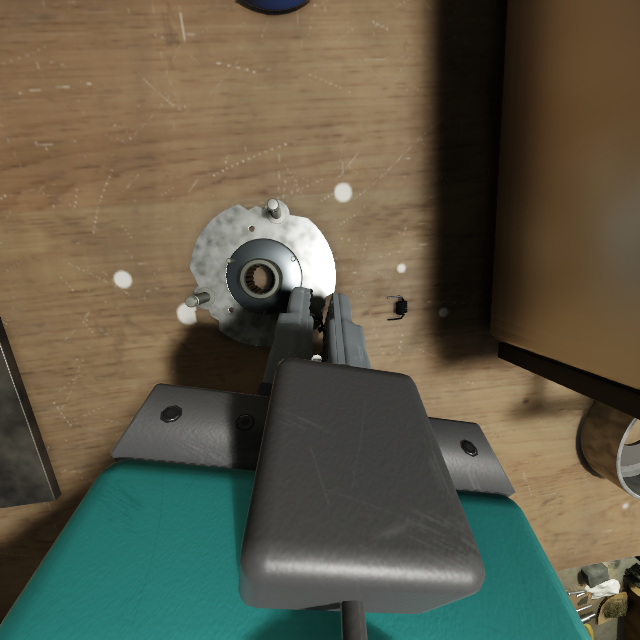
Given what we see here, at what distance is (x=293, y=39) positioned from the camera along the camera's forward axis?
0.520 ft

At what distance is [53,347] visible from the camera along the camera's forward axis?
0.181m

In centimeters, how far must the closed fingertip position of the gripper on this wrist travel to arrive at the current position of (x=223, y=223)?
8.5

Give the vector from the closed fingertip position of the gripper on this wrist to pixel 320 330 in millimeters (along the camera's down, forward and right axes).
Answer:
(13, 7, 2)

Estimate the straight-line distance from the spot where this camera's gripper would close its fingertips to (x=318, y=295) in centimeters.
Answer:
3.0

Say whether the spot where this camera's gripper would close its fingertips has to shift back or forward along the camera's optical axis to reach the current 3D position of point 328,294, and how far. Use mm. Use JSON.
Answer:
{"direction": "forward", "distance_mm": 29}

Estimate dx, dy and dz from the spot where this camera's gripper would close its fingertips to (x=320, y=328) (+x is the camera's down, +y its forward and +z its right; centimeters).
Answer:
(1.2, 0.7, 0.2)

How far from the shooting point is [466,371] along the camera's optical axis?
0.707ft

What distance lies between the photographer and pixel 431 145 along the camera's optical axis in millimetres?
178

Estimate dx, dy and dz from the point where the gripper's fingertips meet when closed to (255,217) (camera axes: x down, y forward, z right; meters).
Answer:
(-0.062, 0.014, -0.041)

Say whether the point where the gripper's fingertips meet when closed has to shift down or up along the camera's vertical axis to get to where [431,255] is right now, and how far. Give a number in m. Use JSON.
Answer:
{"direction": "up", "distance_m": 0.042}

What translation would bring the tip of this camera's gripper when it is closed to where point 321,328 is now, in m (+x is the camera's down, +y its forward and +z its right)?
(0.012, 0.007, 0.003)

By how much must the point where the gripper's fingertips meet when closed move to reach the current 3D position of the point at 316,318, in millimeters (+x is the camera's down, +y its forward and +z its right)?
(5, 5, 0)

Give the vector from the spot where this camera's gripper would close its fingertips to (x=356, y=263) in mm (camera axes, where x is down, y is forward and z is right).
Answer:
(-35, 31, 28)

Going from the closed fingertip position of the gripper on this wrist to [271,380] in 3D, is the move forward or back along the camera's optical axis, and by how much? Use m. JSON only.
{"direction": "back", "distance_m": 0.069}

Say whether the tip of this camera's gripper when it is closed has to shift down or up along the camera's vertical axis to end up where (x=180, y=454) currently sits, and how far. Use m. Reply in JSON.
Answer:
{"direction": "down", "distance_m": 0.035}

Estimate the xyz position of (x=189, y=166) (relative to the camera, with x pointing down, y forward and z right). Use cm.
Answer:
(-9.9, 16.7, -8.4)
